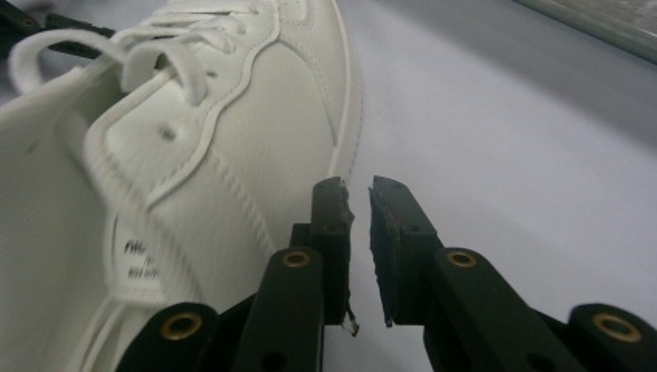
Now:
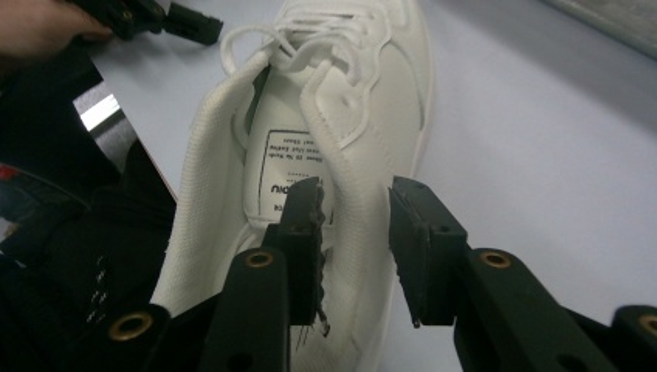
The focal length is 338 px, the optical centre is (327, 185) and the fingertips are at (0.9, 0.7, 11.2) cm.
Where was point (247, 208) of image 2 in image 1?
[104, 273]
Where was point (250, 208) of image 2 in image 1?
[106, 273]
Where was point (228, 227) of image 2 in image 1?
[82, 301]
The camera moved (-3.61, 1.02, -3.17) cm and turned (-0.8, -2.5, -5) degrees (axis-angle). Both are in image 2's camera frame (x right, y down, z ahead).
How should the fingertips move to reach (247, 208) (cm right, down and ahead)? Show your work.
Match in image 1: (104, 273)
Lens distortion: small
With the camera's turn undone = (104, 273) rotated by (0.8, 2.5, 5) degrees = (119, 247)
Shift in x = 119 - 247 = -128 px
Pixels from centre = 119 - 327 = -208 px
Depth = (focal length * move right - pixels from centre * move ahead) / shift = (338 * (-3.61) - (-208) * (-3.17)) / (-128) = (-1220.18 - 659.36) / (-128) = -1879.54 / (-128) = 14.7 cm
Right of the camera = (x - centre x) * depth / focal length = (247 - 327) * 14.7 / 338 = -3.5 cm
Down from the camera = (y - centre y) * depth / focal length = (208 - 185) * 14.7 / 338 = 1.0 cm
From the fingertips = (right, down, depth) - fingertips = (-3.5, 1.0, 14.7) - (0.9, 0.7, 11.2) = (-4.4, 0.3, 3.5) cm
Would the fingertips close on that exact spot? no
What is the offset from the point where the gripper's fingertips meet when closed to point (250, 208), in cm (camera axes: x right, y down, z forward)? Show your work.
Match in image 1: (106, 273)
Lens distortion: small
With the camera's turn undone = (106, 273) rotated by (0.8, 2.5, 5) degrees = (121, 247)
Shift in x = 121 - 250 = -129 px
Pixels from centre = 121 - 327 = -206 px
Depth = (focal length * move right - pixels from centre * move ahead) / shift = (338 * (-3.61) - (-206) * (-3.17)) / (-129) = (-1220.18 - 653.02) / (-129) = -1873.2 / (-129) = 14.5 cm
Right of the camera = (x - centre x) * depth / focal length = (250 - 327) * 14.5 / 338 = -3.3 cm
Down from the camera = (y - centre y) * depth / focal length = (208 - 185) * 14.5 / 338 = 1.0 cm
From the fingertips = (right, down, depth) - fingertips = (-3.3, 1.0, 14.5) - (0.9, 0.7, 11.2) = (-4.2, 0.3, 3.3) cm
Would the fingertips close on that exact spot? no
